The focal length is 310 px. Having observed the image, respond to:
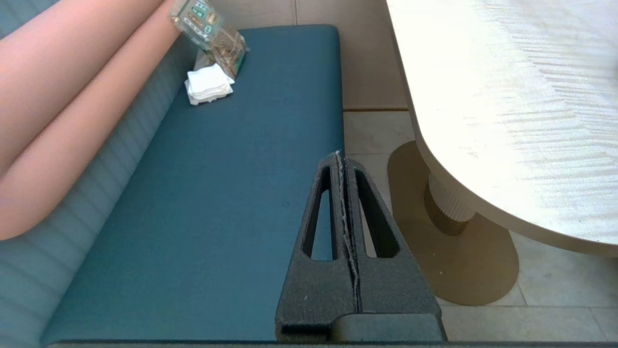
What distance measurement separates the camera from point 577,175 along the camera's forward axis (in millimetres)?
321

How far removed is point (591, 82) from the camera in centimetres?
42.3

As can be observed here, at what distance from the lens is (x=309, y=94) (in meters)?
1.004

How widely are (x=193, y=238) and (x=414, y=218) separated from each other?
2.680 ft

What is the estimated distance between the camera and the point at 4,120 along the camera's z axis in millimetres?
476

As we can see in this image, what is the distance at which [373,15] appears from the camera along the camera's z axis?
1358mm

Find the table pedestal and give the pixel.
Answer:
(449, 203)

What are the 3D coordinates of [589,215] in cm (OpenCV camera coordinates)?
(26.6, 3.8, 29.4)

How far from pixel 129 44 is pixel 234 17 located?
0.765 metres

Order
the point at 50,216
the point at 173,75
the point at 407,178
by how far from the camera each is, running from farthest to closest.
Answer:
the point at 407,178 → the point at 173,75 → the point at 50,216

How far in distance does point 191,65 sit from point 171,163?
1.651ft

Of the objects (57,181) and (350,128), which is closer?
(57,181)

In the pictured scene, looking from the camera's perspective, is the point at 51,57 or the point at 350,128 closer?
the point at 51,57

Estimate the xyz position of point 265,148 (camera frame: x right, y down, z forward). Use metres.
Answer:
(-0.118, -0.076, 0.848)

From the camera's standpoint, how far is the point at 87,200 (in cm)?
70.8

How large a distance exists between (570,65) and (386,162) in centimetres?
97.7

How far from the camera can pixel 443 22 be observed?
57.3cm

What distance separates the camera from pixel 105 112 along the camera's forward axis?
2.179 ft
